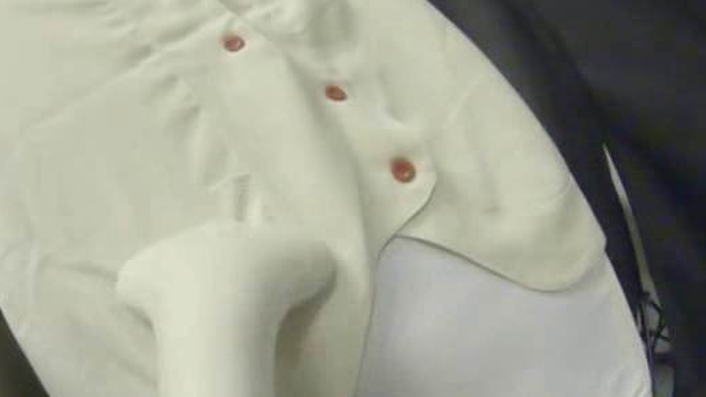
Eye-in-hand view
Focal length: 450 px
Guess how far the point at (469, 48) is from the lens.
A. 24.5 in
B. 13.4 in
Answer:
B.
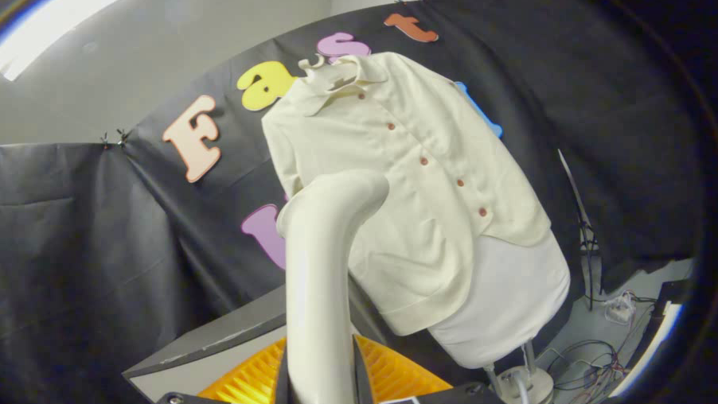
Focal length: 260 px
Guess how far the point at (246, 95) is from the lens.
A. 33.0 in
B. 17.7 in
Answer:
A.
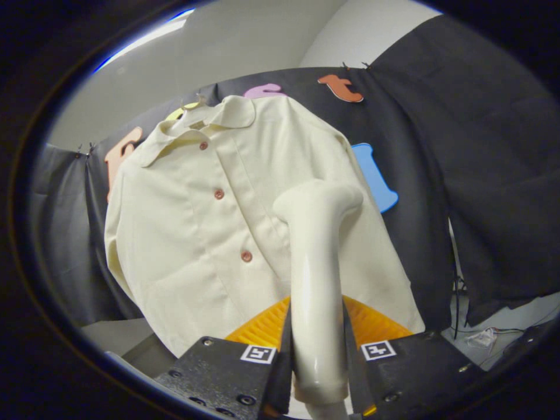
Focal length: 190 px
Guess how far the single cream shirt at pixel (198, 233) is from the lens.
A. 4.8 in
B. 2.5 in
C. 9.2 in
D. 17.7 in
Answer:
C.
